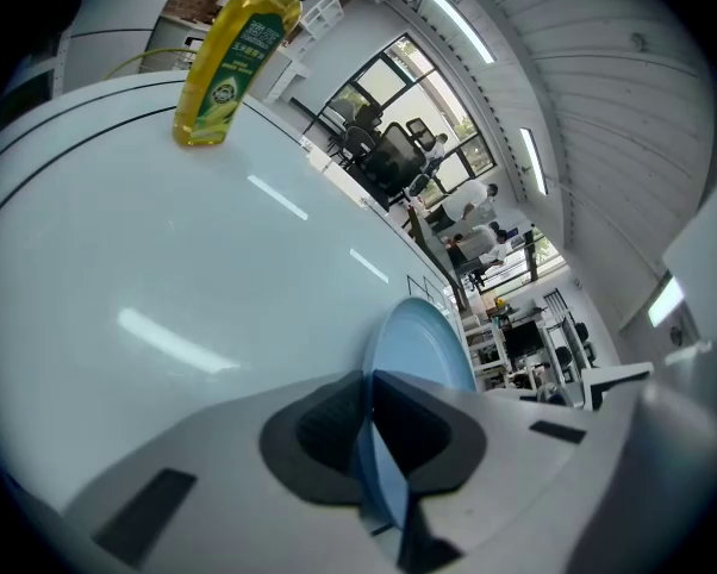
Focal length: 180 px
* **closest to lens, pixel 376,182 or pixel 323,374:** Pixel 323,374.
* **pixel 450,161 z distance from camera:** 344 centimeters.
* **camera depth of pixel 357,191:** 32 centimeters.
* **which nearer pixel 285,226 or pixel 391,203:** Pixel 285,226.
